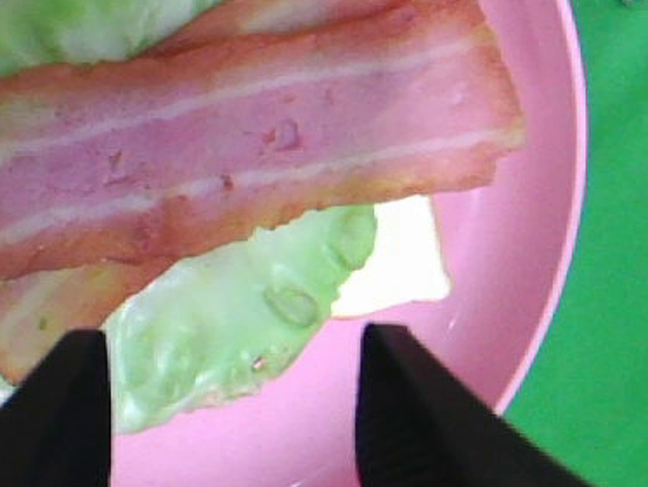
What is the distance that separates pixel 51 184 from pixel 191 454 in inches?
3.58

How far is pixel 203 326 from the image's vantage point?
198 mm

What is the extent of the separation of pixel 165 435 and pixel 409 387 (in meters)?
0.138

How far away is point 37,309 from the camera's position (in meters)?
0.179

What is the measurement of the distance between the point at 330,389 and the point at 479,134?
0.272 feet

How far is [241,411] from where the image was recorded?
0.236 m

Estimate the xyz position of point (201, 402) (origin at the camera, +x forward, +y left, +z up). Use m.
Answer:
(0.206, 0.029, -0.038)

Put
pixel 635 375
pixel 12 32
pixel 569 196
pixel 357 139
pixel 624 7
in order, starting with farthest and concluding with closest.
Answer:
1. pixel 635 375
2. pixel 624 7
3. pixel 569 196
4. pixel 357 139
5. pixel 12 32

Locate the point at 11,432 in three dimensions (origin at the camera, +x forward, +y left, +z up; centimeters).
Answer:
(8.7, 3.2, -1.9)

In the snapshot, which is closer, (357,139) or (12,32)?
(12,32)

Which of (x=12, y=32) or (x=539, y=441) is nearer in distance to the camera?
(x=12, y=32)

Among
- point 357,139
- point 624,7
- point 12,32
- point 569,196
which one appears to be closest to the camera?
point 12,32

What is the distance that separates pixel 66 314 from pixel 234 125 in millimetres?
55

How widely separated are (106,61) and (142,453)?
0.104 m

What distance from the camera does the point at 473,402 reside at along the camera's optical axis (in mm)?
99

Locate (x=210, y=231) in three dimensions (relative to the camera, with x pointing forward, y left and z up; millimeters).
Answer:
(190, 25, 3)

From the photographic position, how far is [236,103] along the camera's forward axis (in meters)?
0.185

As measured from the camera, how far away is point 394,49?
0.198 metres

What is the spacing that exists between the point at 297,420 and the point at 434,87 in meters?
0.099

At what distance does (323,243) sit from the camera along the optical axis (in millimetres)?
208

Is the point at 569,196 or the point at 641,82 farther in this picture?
the point at 641,82

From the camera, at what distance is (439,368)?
0.107m

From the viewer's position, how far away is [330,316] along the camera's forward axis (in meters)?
0.218
